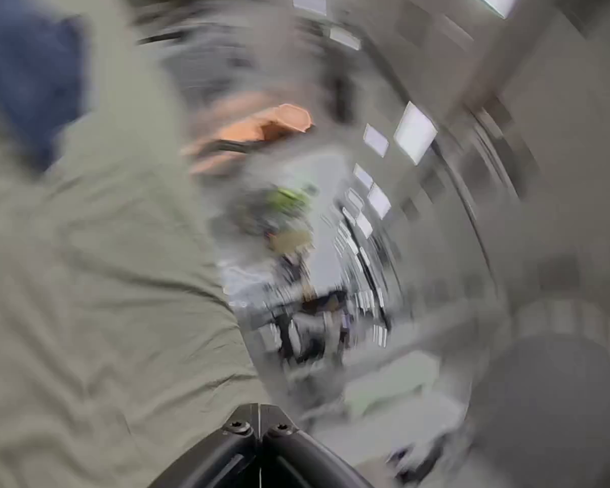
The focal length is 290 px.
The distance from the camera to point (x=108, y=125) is 59.9 centimetres.
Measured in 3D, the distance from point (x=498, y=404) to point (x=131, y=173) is 158.6 centimetres.
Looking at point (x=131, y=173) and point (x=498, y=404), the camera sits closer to point (x=131, y=173).
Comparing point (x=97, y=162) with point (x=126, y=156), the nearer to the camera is point (x=97, y=162).
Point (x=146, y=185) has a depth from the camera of 77.3 centimetres.
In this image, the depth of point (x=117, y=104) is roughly 67.8 centimetres.
